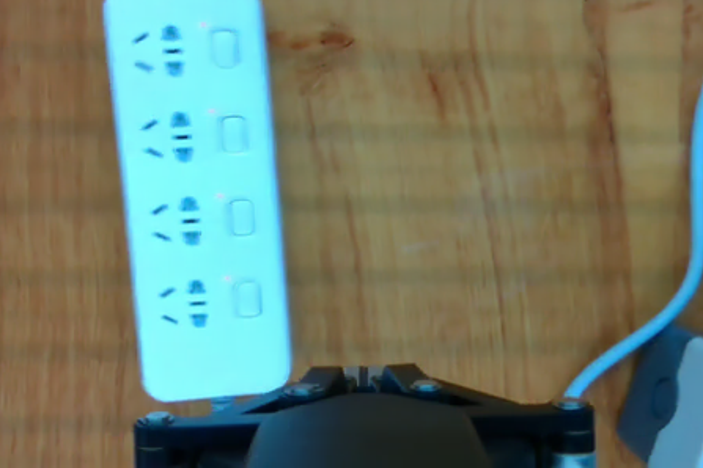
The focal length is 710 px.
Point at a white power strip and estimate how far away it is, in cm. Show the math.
Position in the image: (183, 27)
Endpoints: (123, 195), (275, 180)
Size in pixels = √((275 - 123)² + (195 - 180)²) = 153 px
Actual size ≈ 7.5 cm
Depth = focal length · actual size / size in pixels = 710 · 7.5 / 153 = 34.8 cm
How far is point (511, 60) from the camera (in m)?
0.390
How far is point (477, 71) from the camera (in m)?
0.389
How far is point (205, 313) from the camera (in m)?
0.359
